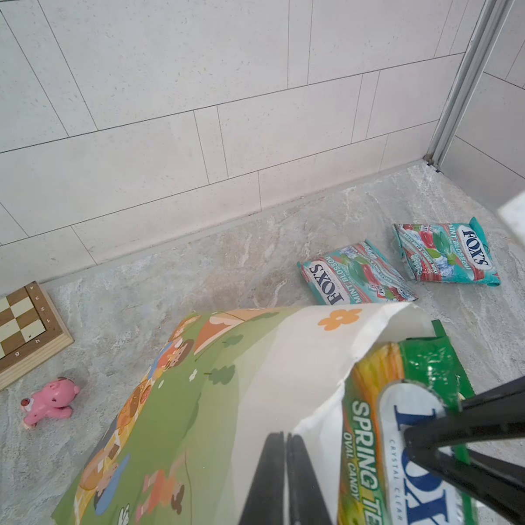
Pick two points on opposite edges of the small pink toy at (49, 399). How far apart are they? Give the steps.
Physical span ≈ 4.0 cm
Endpoints: (46, 385), (55, 418)
Span in the image = √((55 - 46)² + (418 - 385)²) = 34 px
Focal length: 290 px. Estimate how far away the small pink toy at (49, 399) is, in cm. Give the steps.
Depth = focal length · physical span / span in the image = 290 · 4.0 / 34 = 34.1 cm
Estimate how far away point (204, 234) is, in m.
0.56
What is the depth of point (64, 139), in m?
0.40
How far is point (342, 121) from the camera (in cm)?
57.5
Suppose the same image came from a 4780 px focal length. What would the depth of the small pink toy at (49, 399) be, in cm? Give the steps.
Depth = focal length · physical span / span in the image = 4780 · 4.0 / 34 = 562.4 cm
